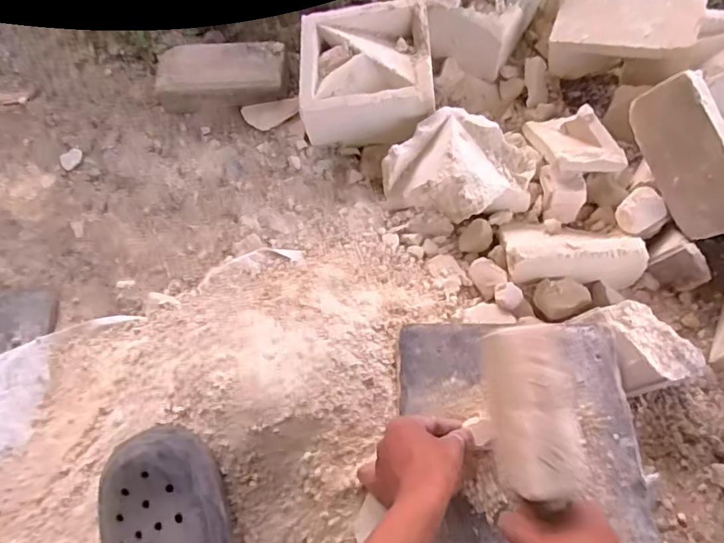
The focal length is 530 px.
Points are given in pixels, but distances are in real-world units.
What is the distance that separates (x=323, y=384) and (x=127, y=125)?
0.60m

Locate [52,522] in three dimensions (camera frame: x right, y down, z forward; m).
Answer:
(-0.332, 0.268, 0.568)

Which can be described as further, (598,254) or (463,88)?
(463,88)

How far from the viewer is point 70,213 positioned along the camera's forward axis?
81.4 centimetres

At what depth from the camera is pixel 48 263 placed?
0.77m

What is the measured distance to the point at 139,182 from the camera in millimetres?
835

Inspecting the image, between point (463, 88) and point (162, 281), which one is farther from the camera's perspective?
point (463, 88)

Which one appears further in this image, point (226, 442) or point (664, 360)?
point (664, 360)

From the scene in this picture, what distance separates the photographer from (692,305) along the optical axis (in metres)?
0.71

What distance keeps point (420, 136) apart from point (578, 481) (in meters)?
0.50

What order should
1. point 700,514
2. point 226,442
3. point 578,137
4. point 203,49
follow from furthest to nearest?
point 203,49 → point 578,137 → point 700,514 → point 226,442

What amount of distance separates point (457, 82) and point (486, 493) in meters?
0.65

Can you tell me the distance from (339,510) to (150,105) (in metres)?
0.72

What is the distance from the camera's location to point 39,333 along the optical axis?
712 mm

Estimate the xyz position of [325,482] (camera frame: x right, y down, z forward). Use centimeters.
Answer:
(-3.7, 21.0, 52.8)

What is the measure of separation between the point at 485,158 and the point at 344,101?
0.22m

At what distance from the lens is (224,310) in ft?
2.13

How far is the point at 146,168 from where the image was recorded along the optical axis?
84.7 cm

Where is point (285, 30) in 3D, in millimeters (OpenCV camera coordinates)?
(-139, -440, 967)

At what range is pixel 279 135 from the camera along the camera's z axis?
0.85 metres

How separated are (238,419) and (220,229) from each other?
0.34 meters

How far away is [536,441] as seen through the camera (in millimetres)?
423

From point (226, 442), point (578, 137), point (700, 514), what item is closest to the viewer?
point (226, 442)
